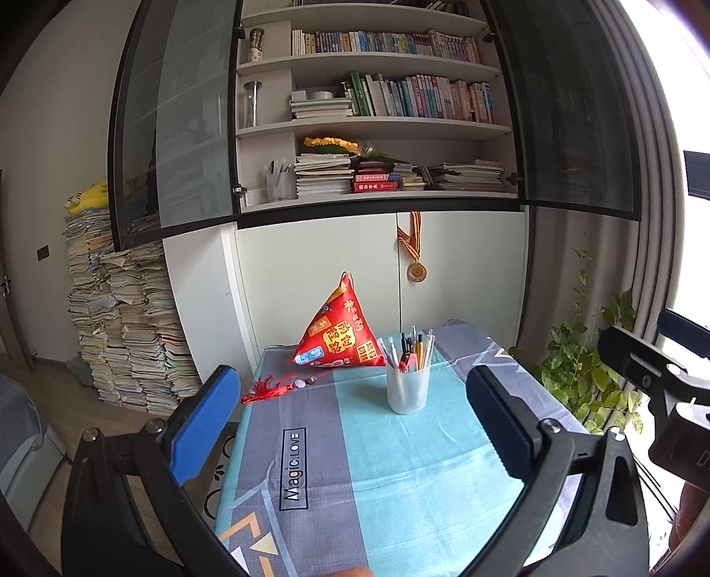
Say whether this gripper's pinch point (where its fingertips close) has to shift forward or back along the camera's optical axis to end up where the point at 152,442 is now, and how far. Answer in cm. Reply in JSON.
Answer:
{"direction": "back", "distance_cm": 7.6}

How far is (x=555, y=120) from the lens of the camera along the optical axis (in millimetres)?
599

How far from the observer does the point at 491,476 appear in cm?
27.9

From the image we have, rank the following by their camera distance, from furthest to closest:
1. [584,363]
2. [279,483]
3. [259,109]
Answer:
[259,109] > [584,363] > [279,483]

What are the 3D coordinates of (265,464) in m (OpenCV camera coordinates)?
(-0.139, 0.265, 0.335)

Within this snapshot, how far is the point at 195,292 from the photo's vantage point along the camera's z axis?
30.69 inches

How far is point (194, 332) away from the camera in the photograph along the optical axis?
0.82 meters

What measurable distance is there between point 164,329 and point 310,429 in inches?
34.05

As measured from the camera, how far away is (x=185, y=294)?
30.64 inches

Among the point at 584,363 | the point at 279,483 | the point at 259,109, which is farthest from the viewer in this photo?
the point at 259,109

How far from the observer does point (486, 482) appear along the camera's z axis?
273 mm

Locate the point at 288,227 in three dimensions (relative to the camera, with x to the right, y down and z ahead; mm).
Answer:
(-213, -193, 815)

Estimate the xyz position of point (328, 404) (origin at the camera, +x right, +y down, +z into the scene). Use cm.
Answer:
(-5.2, 21.3, 47.6)

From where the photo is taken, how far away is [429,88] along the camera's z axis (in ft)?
2.73

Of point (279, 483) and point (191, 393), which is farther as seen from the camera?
point (191, 393)

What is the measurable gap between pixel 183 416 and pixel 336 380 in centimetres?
50.1

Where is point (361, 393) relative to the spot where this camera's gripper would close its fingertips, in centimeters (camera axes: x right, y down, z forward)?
(1.0, 16.5, 37.3)

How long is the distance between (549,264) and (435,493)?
944 mm

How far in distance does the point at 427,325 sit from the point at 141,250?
3.683ft

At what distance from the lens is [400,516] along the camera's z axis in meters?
0.25

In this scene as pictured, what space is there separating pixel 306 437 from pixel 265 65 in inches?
42.46

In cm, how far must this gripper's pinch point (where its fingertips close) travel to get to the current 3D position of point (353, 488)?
28.8

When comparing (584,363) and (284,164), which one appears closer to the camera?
(584,363)

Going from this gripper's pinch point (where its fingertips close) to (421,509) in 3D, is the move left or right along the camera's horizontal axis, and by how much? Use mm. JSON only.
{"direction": "right", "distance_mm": 82}

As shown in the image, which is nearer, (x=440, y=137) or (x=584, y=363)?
(x=584, y=363)

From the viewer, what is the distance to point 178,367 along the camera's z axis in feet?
3.13

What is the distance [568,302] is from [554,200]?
36.6 centimetres
